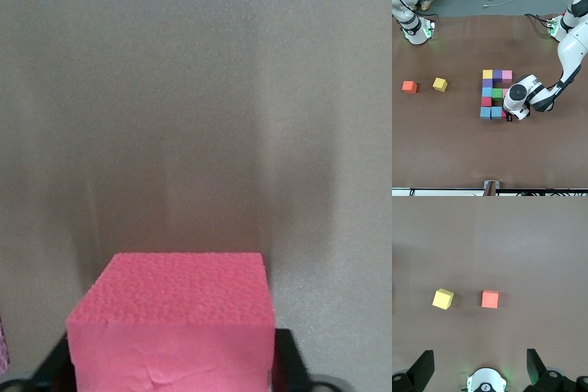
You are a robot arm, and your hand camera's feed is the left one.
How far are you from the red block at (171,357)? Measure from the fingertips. 1.8 inches
